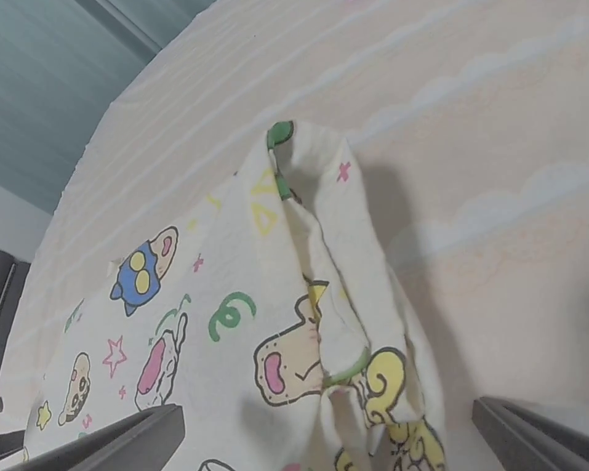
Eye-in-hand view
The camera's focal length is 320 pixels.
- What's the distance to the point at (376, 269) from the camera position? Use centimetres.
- 9.2 cm or so.
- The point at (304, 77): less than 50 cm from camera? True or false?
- true
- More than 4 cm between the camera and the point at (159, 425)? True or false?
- true
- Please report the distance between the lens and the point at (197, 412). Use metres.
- Roughly 0.109 m from the viewpoint.
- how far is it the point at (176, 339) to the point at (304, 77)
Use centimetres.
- Around 20.6 cm, point to point.
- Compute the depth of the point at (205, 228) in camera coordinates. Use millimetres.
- 148 mm or so.
